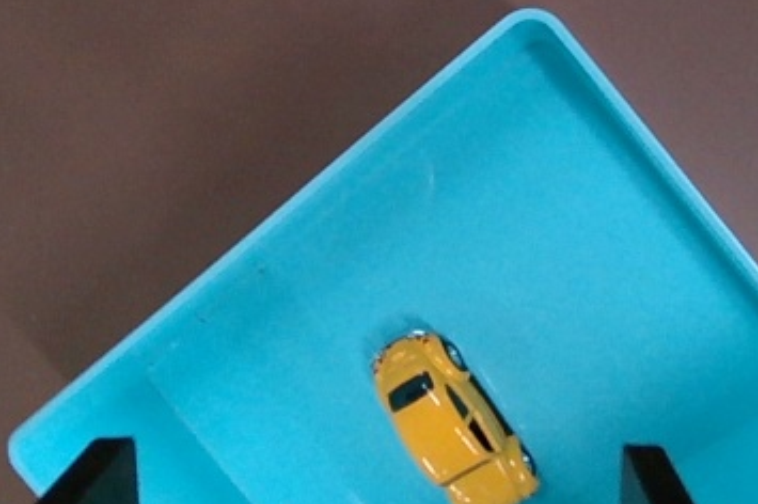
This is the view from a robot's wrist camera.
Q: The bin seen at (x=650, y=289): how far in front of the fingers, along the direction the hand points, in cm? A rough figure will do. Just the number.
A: 25
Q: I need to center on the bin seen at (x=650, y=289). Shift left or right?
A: right
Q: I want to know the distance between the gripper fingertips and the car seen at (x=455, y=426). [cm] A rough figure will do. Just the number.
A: 26
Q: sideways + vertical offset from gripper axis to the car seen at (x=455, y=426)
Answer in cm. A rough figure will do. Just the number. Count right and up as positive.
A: 2, -10
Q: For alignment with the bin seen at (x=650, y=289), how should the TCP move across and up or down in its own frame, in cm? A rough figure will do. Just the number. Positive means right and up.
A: 12, -3
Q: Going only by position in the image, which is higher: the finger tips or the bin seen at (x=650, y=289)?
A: the bin seen at (x=650, y=289)
